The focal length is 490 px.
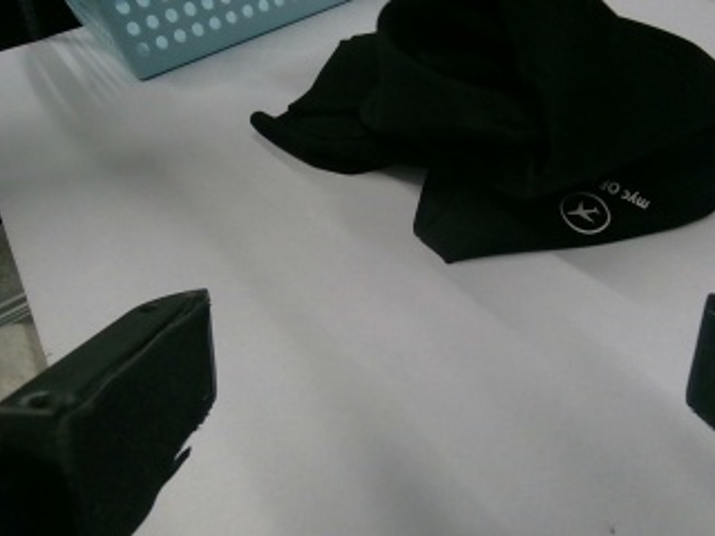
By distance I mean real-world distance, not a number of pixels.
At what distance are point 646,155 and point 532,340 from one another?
0.102 meters

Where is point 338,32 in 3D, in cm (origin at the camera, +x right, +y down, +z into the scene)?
(-1.5, -19.8, 40.9)

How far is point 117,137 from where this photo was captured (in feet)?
1.139

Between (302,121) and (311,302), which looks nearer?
(311,302)

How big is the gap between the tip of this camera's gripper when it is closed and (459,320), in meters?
0.091

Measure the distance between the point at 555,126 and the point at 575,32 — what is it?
0.119 feet

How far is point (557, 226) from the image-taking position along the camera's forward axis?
215mm

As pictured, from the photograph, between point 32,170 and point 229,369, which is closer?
point 229,369

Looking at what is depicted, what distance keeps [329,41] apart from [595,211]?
0.279 m

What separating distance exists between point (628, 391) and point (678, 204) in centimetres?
9.9

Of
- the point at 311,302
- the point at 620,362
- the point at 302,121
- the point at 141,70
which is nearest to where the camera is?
the point at 620,362

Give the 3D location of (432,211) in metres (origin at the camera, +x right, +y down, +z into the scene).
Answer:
(0.037, -0.028, 0.235)

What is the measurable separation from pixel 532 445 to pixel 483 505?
26 mm

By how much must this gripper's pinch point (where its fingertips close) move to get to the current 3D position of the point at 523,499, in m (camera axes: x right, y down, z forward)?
(0.033, 0.066, 0.036)

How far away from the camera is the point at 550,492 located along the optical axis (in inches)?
5.79

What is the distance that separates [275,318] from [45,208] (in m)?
0.180

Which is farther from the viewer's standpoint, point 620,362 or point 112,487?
point 620,362

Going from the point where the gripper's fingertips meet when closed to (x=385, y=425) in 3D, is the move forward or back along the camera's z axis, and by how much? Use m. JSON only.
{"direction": "forward", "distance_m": 0.063}

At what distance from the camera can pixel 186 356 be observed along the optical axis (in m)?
0.084

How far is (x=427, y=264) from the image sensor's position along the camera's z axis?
8.71 inches

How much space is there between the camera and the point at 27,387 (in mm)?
65

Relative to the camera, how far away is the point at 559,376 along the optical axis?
0.173m

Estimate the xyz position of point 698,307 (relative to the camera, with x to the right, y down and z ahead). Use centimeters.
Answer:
(13.6, 1.6, 18.2)

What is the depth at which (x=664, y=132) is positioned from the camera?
0.641 ft

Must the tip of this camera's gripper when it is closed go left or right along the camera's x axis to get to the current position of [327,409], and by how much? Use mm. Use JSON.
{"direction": "left", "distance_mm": 30}

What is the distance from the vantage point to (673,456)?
0.478 feet

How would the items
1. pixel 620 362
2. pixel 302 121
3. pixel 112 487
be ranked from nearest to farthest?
1. pixel 112 487
2. pixel 620 362
3. pixel 302 121
